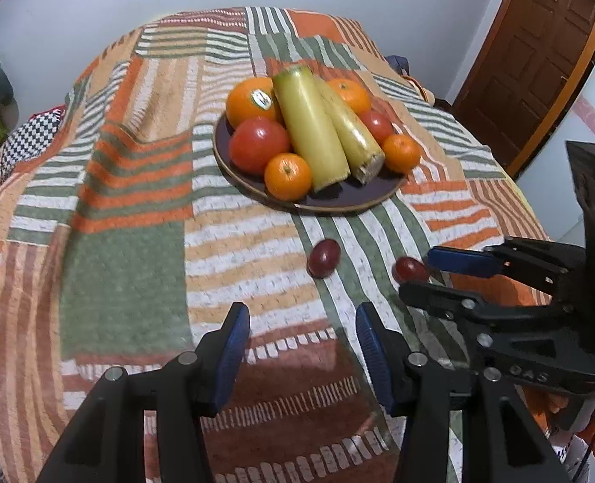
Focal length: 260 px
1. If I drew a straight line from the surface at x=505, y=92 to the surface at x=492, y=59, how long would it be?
11.2 inches
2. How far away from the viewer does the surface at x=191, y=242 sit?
7.0 inches
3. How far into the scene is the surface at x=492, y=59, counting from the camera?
46.9 inches
